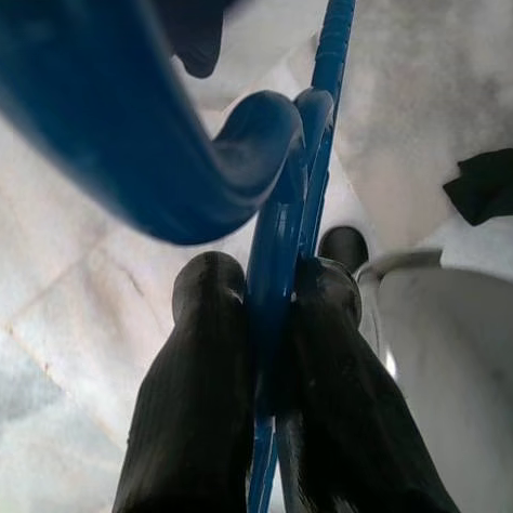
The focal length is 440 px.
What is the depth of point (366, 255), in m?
0.57
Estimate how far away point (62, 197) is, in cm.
61.5
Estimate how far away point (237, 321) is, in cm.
7.2
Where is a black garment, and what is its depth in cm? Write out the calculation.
Position in the image: (510, 182)
Endpoints: (503, 149), (510, 214)
Span in the image = √((510 - 503)² + (214 - 149)²) = 65 px
True span ≈ 8.1 cm
Depth = focal length · true span / span in the image = 440 · 8.1 / 65 = 54.8 cm
